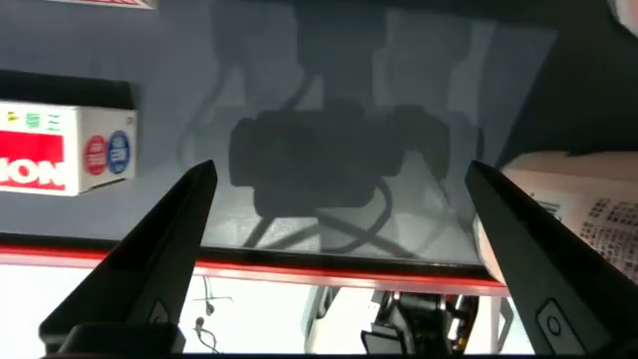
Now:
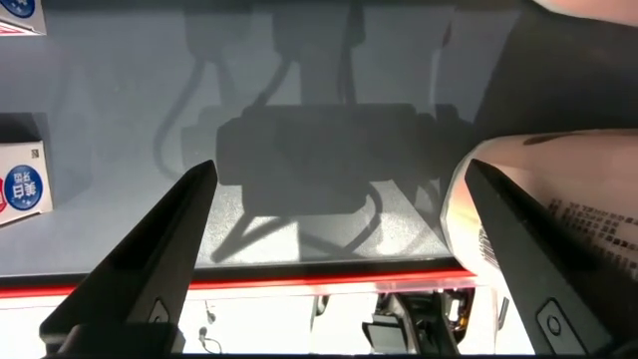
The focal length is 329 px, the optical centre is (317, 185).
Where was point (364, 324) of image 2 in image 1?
[362, 332]
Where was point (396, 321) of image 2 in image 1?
[395, 334]
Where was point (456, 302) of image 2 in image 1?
[456, 321]
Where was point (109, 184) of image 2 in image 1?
[190, 159]
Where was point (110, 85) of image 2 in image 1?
[206, 64]
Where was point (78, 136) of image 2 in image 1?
[168, 109]
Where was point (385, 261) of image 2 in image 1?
[442, 265]
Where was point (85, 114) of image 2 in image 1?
[178, 89]
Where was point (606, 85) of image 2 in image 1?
out of view
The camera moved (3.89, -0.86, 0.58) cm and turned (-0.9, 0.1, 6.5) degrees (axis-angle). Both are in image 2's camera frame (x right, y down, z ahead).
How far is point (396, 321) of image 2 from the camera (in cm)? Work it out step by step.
Match in image 1: (395, 334)
Lens distortion: small
With the camera's turn undone = (395, 334) rotated by (0.9, -0.1, -6.5) degrees = (410, 318)
Parallax in x = 410 - 396 = 14 px
Pixels from centre = 410 - 317 = 93 px
Depth = (focal length × move right - pixels from centre × move ahead) / parallax = (329 × 3.89 - 93 × 0.58) / 14 = (1279.81 - 53.94) / 14 = 1225.87 / 14 = 87.6 cm
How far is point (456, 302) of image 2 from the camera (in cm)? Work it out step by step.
Match in image 1: (456, 321)
Lens distortion: small
With the camera's turn undone = (456, 321) rotated by (0.9, -0.1, -6.5) degrees = (469, 298)
Parallax in x = 469 - 456 = 13 px
Pixels from centre = 469 - 317 = 152 px
Depth = (focal length × move right - pixels from centre × move ahead) / parallax = (329 × 3.89 - 152 × 0.58) / 13 = (1279.81 - 88.16) / 13 = 1191.65 / 13 = 91.7 cm
